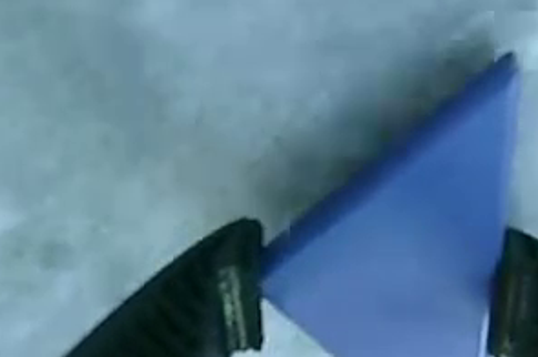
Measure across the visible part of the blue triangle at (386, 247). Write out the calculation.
Physical span ≈ 2.9 cm
Opposite edges: (284, 234), (497, 262)
Span in the image = √((497 − 284)² + (262 − 234)²) = 215 px
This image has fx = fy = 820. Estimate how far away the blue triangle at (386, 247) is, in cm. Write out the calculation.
Distance from the camera = focal length × physical span ÷ span in the image = 820 × 2.9 ÷ 215 = 11.1 cm
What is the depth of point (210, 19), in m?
0.108
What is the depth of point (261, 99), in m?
0.113
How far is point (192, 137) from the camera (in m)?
0.117
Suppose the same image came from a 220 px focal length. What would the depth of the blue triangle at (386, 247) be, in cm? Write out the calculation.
Distance from the camera = focal length × physical span ÷ span in the image = 220 × 2.9 ÷ 215 = 3.0 cm
